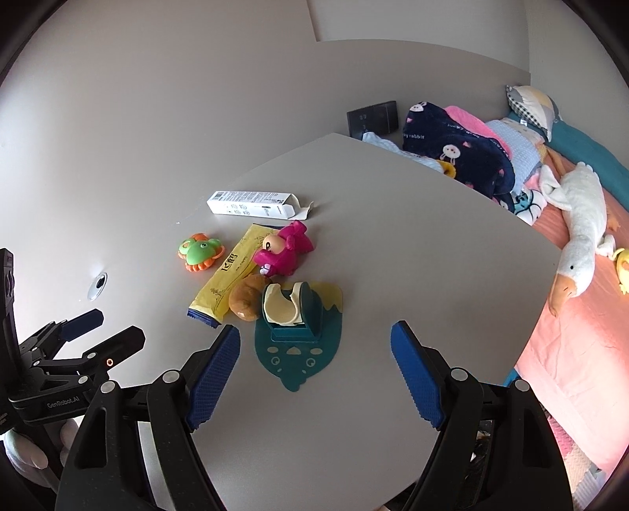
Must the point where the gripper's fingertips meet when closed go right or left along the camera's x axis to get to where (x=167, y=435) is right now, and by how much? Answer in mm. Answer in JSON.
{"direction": "left", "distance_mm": 42}

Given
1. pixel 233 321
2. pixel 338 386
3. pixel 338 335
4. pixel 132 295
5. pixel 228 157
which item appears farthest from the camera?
pixel 228 157

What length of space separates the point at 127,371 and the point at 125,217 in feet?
0.900

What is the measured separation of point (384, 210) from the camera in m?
0.286

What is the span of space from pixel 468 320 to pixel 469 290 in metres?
0.033

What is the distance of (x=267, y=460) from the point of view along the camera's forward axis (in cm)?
13.9

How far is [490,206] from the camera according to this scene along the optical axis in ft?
0.848

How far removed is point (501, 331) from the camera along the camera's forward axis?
6.44 inches

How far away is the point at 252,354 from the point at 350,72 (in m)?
0.554

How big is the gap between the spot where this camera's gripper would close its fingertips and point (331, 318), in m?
0.083

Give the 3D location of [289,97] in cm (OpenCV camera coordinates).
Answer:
(-4.8, -31.7, 37.8)

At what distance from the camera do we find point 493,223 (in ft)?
0.784

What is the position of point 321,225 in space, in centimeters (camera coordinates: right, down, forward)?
(0.9, -4.7, 28.9)

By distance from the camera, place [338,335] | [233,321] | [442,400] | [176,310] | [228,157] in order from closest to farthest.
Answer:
[442,400], [338,335], [233,321], [176,310], [228,157]

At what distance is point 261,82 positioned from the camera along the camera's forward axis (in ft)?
1.086

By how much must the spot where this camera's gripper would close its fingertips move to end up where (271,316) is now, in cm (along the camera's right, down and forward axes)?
(-3.4, 0.2, 4.7)

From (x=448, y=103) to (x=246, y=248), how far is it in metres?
0.873

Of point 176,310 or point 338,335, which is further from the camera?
point 176,310

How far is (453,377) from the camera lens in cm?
7.0

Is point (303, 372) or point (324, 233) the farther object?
point (324, 233)

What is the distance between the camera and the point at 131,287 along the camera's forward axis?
28.9cm

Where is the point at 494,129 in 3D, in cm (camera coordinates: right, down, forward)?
(68.1, -50.9, 61.2)

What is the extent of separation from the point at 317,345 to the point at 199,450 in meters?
0.148

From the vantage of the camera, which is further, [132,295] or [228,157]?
[228,157]

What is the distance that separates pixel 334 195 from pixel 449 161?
12.31 inches

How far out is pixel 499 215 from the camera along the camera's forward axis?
0.806ft

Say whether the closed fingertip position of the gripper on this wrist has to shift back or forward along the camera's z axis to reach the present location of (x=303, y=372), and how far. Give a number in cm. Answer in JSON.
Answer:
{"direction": "forward", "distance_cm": 5.4}
